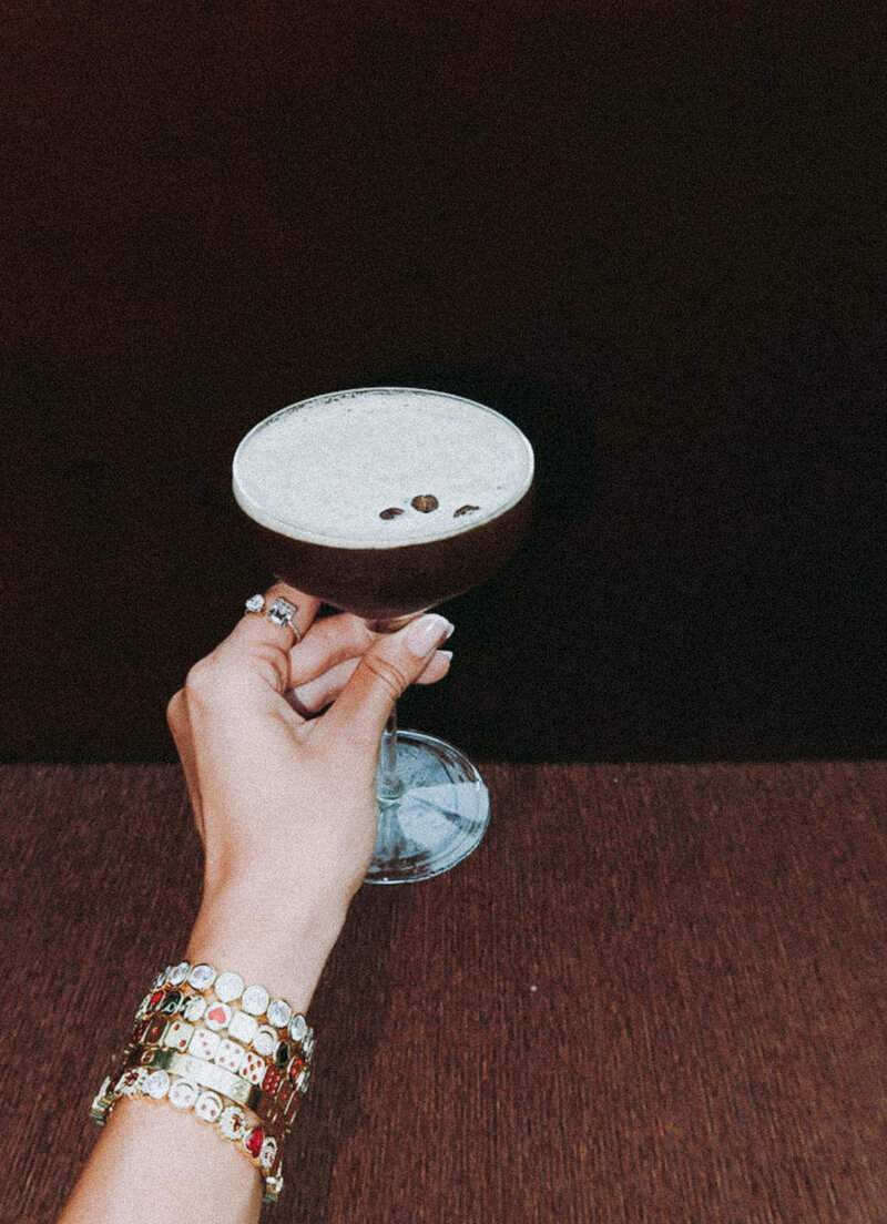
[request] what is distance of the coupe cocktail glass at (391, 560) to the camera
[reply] Close to 454 millimetres.
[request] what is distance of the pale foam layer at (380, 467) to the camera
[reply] Close to 491 millimetres.
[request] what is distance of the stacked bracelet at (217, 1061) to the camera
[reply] Close to 410 millimetres.
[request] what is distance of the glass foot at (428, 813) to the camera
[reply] Close to 567 millimetres.
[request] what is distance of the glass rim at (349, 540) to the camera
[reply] Close to 449 millimetres.
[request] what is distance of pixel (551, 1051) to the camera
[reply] Close to 468 millimetres.
